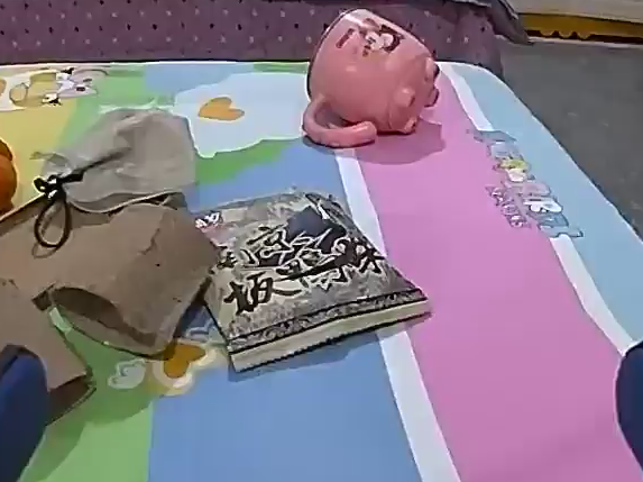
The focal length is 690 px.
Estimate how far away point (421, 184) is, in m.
0.41
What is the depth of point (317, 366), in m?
0.28
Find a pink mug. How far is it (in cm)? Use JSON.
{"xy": [371, 78], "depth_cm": 45.9}
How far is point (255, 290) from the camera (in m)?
0.30
